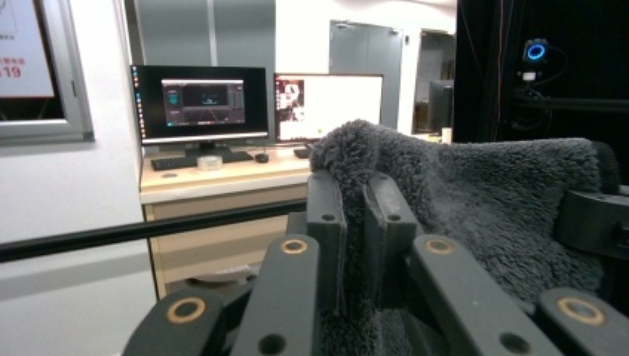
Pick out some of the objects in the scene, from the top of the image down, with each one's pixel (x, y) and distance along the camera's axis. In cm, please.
1. gray door: [355, 48], 461.1 cm
2. framed wall poster: [43, 98], 92.3 cm
3. black computer monitor: [202, 106], 150.6 cm
4. black computer monitor: [309, 107], 168.1 cm
5. black computer monitor: [439, 114], 236.3 cm
6. black keyboard: [301, 153], 160.3 cm
7. black keyboard: [227, 156], 146.4 cm
8. clear tape roll: [206, 162], 130.1 cm
9. wooden desk: [172, 193], 114.3 cm

